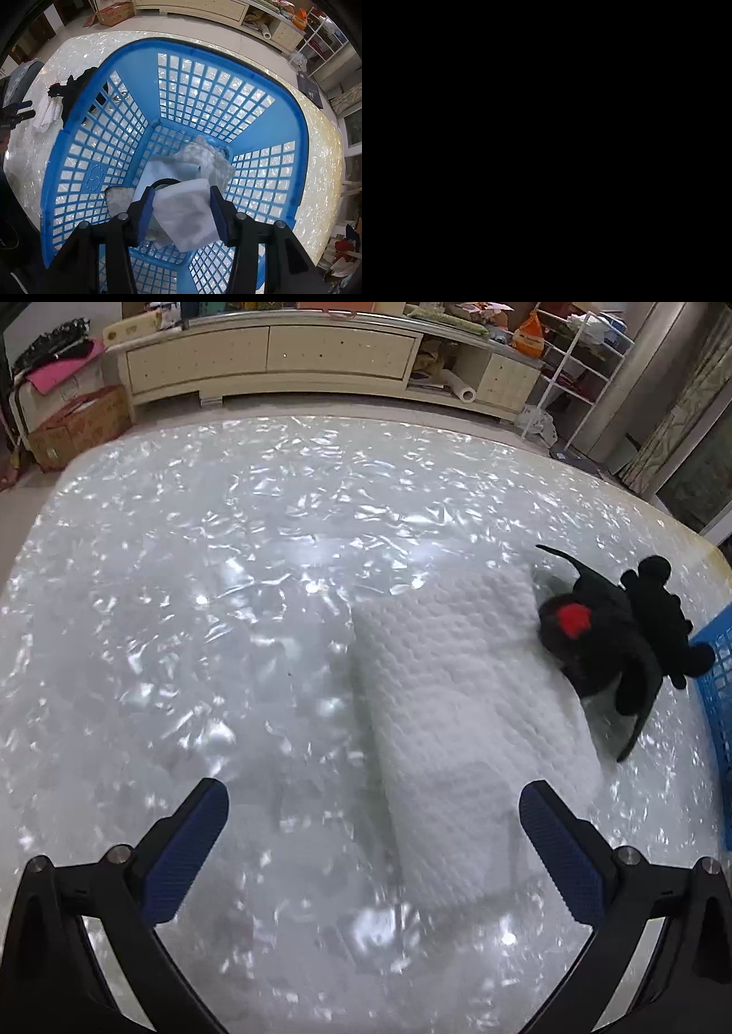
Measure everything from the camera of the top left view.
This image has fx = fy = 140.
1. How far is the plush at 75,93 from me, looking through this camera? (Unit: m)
0.170 m
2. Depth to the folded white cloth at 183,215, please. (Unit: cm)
10.5 cm
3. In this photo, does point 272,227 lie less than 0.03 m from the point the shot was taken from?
No
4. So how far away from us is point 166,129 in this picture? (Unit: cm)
20.4 cm
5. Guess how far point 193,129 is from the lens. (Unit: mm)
196 mm
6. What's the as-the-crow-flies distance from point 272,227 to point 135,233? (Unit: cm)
8.0 cm
